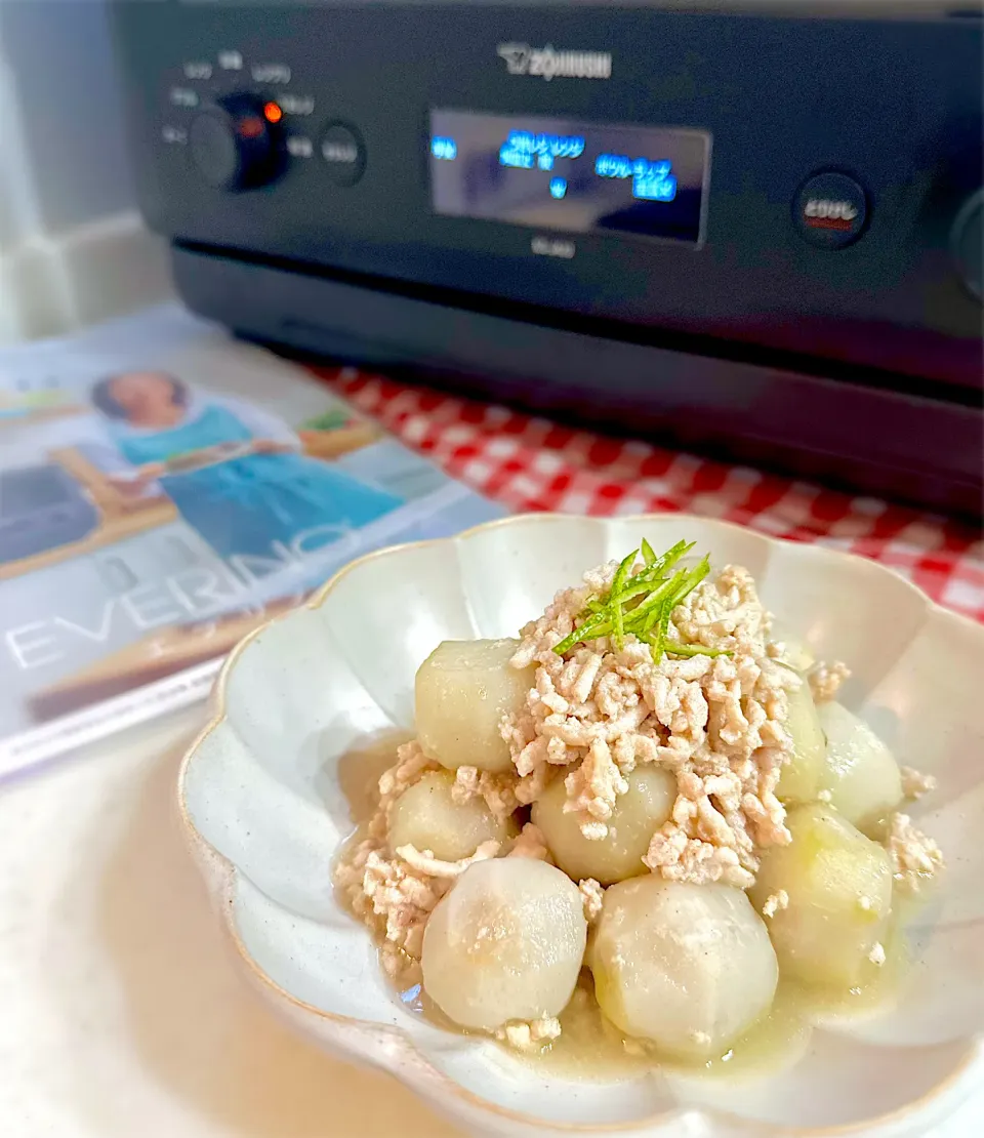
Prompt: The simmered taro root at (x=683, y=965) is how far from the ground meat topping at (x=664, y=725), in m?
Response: 0.056 m.

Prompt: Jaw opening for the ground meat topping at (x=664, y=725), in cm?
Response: 6.8 cm.

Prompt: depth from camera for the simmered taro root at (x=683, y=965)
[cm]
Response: 34.3 cm.

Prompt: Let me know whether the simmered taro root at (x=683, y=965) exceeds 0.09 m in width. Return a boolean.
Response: False

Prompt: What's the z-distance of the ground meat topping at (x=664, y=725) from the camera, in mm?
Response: 370 mm.

